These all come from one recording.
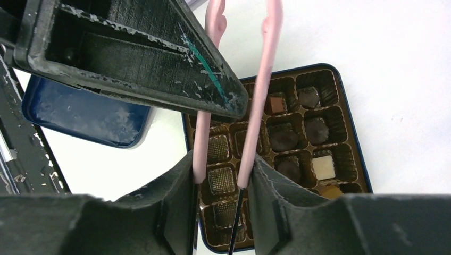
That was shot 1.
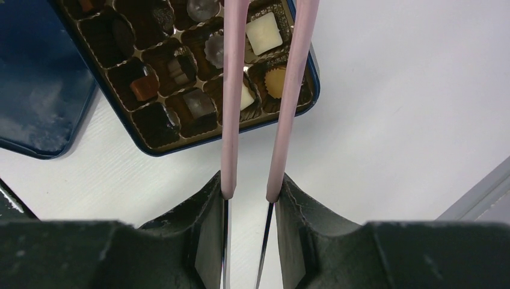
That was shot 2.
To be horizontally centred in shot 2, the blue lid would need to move right.
